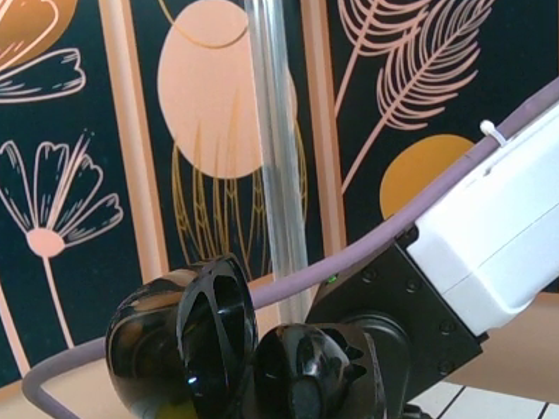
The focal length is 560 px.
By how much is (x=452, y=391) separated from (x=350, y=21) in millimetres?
515

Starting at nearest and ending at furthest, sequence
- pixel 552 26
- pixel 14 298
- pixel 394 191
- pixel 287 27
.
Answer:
pixel 14 298, pixel 552 26, pixel 394 191, pixel 287 27

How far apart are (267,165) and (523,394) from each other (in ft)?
1.631

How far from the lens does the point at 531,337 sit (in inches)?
27.44

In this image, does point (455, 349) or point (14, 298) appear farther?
point (14, 298)

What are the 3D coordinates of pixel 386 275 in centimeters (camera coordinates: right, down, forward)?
(4.2, 2.6, 21.9)

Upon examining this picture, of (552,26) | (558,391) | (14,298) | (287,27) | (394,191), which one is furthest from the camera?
(287,27)

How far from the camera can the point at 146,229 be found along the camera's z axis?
0.712 meters

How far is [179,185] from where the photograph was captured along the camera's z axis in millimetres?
757

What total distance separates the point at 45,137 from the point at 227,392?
0.592 meters

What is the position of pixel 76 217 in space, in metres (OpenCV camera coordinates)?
(-0.226, 0.010, 0.638)

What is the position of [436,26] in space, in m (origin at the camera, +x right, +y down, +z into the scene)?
(0.201, -0.233, 0.716)

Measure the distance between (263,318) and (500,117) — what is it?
0.463 m

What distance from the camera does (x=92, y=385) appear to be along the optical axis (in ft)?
2.130

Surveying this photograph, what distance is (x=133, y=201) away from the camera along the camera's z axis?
69.7 centimetres

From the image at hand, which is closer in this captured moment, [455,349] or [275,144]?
[455,349]

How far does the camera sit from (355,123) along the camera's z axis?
815 mm

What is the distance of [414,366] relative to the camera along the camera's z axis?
0.223 m

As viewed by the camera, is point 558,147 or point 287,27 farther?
point 287,27

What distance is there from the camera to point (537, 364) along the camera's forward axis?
696 millimetres

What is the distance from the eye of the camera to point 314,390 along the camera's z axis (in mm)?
68

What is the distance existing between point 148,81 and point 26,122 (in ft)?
0.563
